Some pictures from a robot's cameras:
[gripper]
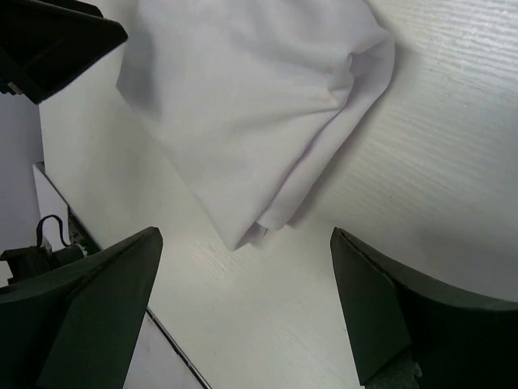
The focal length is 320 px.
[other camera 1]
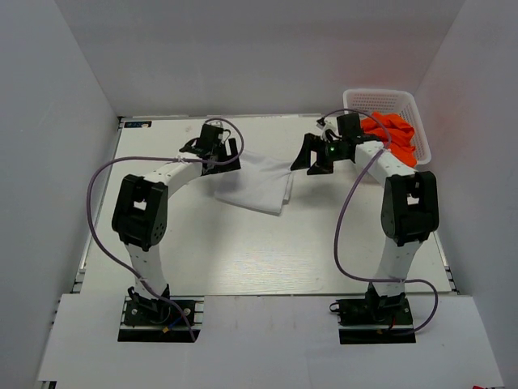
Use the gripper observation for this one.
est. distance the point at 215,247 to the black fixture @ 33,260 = 388 millimeters
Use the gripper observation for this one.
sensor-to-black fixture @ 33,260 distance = 533 millimeters
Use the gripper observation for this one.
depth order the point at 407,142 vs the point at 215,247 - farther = The point at 215,247
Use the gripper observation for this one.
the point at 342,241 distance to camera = 135 millimeters
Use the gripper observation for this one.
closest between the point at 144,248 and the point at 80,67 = The point at 144,248
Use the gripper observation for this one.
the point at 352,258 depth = 120 millimeters
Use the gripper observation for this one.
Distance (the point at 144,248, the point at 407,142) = 159 millimeters
